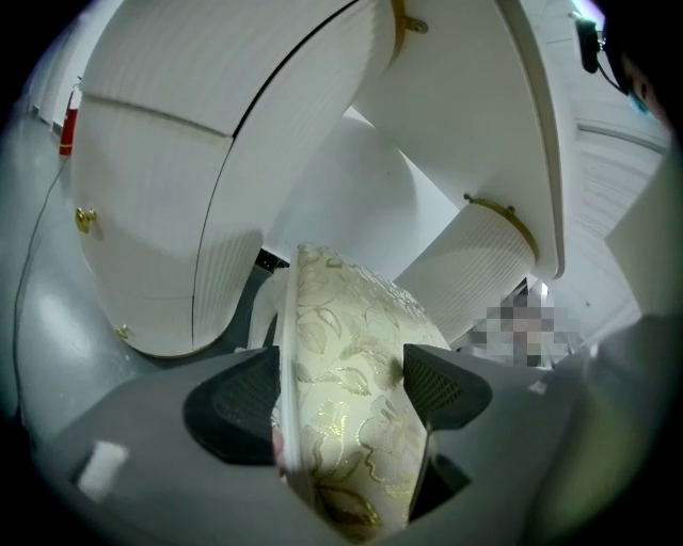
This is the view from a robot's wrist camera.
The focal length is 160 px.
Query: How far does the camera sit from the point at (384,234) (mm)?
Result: ~691 mm.
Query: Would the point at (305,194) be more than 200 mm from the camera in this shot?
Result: Yes.
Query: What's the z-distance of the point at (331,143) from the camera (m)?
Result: ~0.465 m.
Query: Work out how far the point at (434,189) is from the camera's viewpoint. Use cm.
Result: ~59.4 cm.
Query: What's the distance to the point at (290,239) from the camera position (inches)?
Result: ~26.1 in.
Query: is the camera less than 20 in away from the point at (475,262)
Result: Yes.
